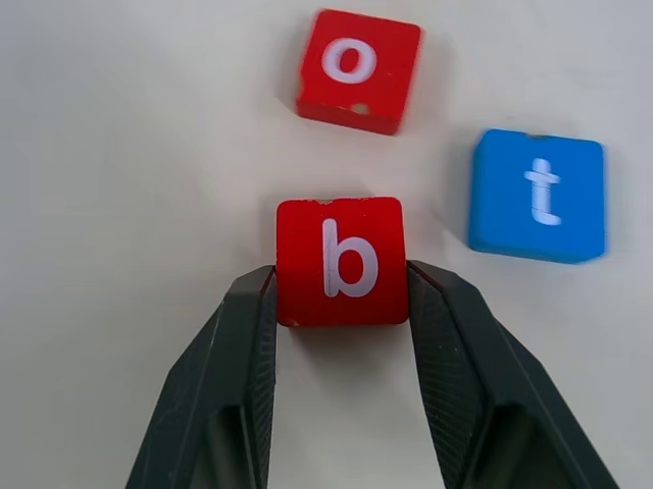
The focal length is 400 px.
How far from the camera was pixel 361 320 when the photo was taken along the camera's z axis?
9.9cm

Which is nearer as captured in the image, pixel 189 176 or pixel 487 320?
pixel 487 320

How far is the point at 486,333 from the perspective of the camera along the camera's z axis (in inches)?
2.64

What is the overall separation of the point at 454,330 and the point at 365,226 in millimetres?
42

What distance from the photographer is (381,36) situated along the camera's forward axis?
11.6 cm

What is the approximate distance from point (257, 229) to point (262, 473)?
0.214 ft

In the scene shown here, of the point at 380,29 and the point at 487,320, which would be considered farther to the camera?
the point at 380,29

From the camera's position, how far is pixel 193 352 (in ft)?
0.23

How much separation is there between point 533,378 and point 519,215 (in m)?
0.06

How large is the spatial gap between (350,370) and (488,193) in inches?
2.37

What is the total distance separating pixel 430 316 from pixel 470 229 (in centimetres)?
4.1

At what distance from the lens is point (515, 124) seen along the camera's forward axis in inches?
4.78

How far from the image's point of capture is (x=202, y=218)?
0.12 meters

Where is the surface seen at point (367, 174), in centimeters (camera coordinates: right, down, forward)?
(1.4, -2.1, 12.0)

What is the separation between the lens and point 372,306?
0.326ft

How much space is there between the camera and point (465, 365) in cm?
6.3

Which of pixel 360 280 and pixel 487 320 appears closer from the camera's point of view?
pixel 487 320

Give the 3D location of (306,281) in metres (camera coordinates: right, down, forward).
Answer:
(-0.004, 0.009, 0.101)

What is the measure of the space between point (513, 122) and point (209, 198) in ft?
0.31

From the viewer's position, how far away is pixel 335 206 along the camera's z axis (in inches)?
4.13

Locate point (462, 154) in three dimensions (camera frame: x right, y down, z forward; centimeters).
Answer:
(4.2, -2.7, 12.0)
